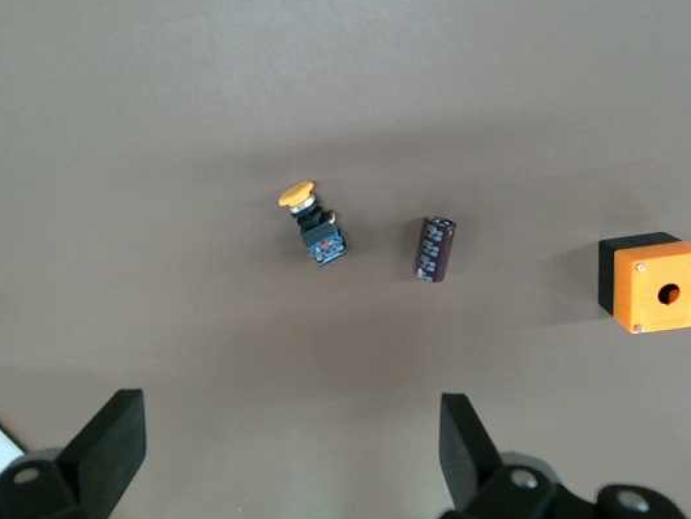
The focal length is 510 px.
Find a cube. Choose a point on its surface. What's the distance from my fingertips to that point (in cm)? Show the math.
Where the fingertips would meet: at (297, 406), depth ≈ 16.4 cm
Cube: at (656, 284), depth ≈ 47.3 cm
Forward = object depth − fingertip depth = 47.3 − 16.4 = 30.9 cm
Right of the fingertips ≈ 31.9 cm
Down from the fingertips ≈ -0.1 cm
Total distance = √(forward² + right² + down²) = √(30.9² + 31.9² + (-0.1)²) = 44.4 cm
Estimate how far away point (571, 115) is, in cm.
49.0
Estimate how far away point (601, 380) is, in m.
0.576
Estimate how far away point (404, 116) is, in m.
0.491
